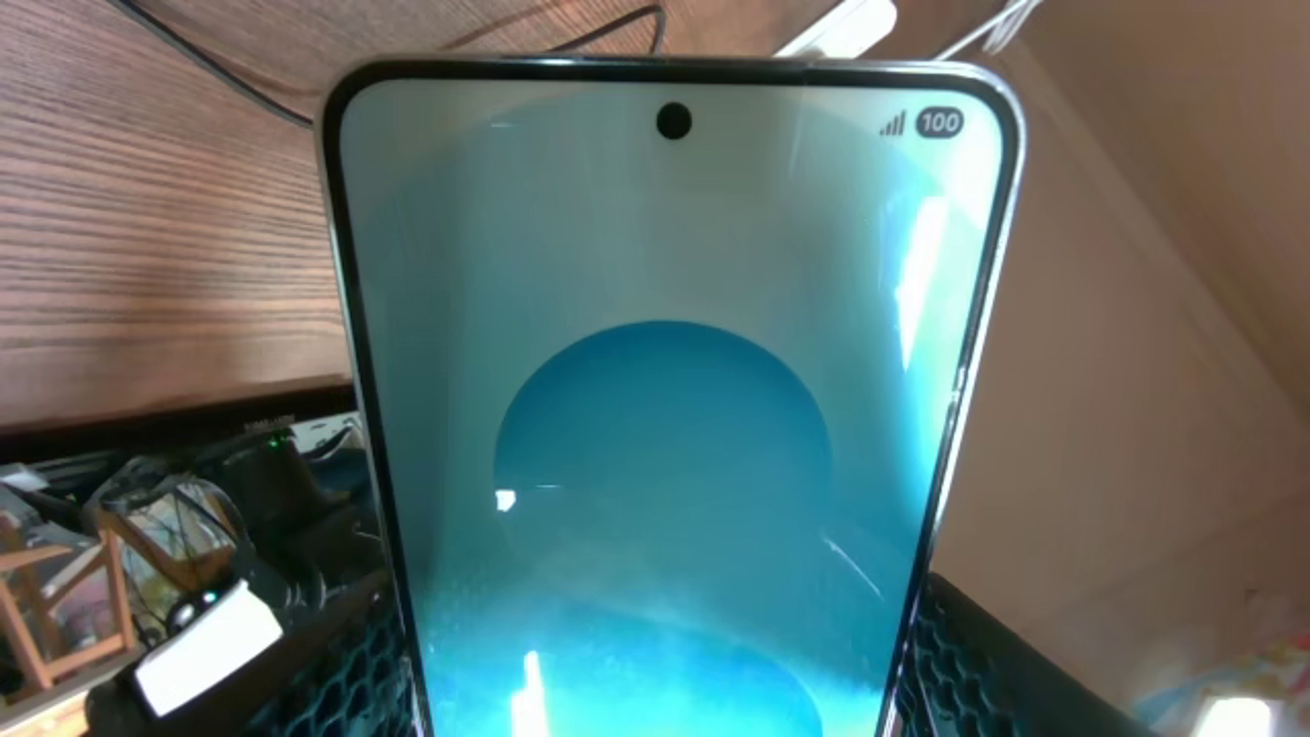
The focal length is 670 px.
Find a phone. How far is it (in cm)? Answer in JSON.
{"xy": [670, 244], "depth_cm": 7.2}
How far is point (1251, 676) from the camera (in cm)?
76.9
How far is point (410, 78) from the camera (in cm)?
6.5
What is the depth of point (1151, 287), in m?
0.75
